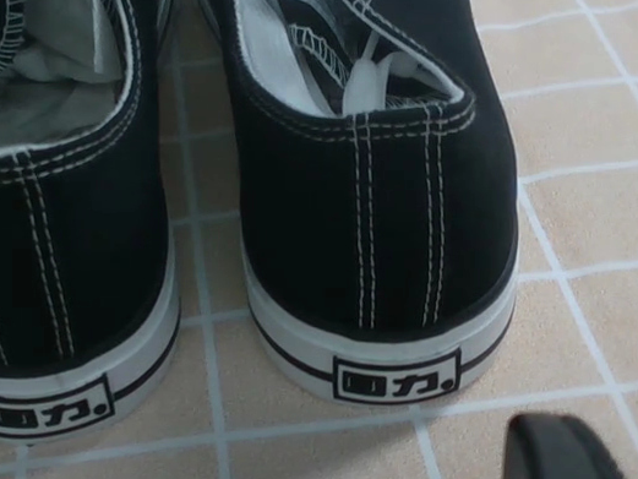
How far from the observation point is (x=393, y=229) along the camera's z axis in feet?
0.77

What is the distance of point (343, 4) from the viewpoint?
0.24m

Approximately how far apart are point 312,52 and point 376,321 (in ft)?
0.20

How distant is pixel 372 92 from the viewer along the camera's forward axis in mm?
235

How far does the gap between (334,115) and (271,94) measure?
0.048 ft

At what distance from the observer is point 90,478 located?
25.7 centimetres

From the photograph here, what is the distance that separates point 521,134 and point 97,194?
151 millimetres

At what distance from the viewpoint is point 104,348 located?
25.0 cm

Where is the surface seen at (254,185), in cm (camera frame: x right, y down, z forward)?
(-1.5, -1.2, 25.6)

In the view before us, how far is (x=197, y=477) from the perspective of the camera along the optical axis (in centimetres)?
25.6

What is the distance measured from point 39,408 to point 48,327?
0.02 m

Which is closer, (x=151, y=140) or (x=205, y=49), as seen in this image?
(x=151, y=140)

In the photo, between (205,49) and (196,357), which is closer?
(196,357)

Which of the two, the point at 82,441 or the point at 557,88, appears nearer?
the point at 82,441

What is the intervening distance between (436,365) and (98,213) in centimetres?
8.4

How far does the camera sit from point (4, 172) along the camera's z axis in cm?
22.1

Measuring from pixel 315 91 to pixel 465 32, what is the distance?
38mm

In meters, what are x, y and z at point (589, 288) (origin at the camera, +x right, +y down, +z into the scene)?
(0.069, 0.013, 0.291)

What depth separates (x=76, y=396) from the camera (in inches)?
10.02

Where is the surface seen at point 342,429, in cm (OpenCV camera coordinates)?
(0.5, 4.5, 26.3)

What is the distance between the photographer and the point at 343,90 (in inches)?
9.42
